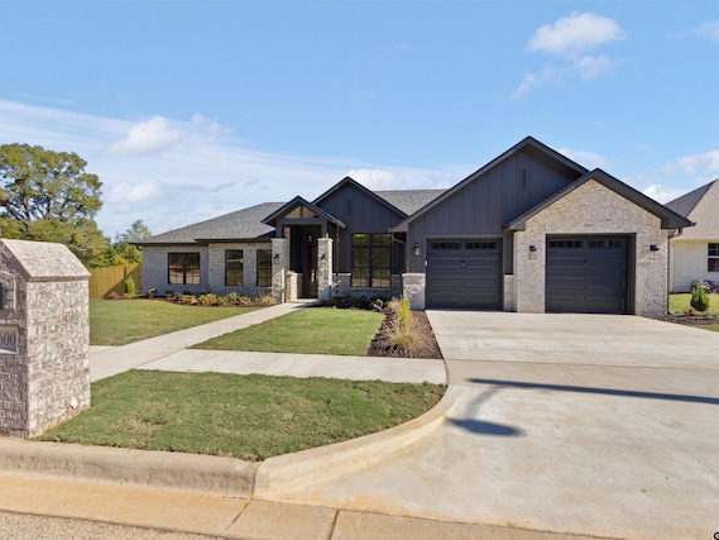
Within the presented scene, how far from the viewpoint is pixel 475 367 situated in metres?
6.76

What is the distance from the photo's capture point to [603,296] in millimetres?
14425

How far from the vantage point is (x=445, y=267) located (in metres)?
15.6

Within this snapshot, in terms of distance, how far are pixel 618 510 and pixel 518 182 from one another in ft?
45.3

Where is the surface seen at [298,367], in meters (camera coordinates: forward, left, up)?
(6.53, 0.97, -1.55)

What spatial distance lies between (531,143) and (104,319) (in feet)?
51.3

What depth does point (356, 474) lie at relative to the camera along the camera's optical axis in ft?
11.2

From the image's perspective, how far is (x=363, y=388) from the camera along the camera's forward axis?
5.34 m

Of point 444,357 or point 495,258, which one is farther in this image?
point 495,258

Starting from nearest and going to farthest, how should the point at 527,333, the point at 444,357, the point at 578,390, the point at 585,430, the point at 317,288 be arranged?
the point at 585,430, the point at 578,390, the point at 444,357, the point at 527,333, the point at 317,288

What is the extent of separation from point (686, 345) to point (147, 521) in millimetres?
10179

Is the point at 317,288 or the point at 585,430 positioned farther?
the point at 317,288

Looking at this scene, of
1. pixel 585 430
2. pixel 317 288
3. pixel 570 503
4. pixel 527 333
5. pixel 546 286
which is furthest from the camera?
pixel 317 288

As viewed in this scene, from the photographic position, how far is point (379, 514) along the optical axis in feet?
9.48

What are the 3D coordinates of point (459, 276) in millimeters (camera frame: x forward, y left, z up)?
(15627, -3769, -246)

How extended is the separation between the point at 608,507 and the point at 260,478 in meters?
2.53

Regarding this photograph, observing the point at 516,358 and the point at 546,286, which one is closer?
the point at 516,358

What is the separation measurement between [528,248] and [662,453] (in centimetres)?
1123

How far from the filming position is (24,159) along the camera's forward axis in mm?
30925

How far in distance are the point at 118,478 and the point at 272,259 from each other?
1616 cm

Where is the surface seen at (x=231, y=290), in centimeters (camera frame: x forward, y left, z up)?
(2042, 639, -102)

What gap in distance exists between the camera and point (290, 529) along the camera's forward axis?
107 inches

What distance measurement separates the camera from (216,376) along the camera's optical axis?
5954mm
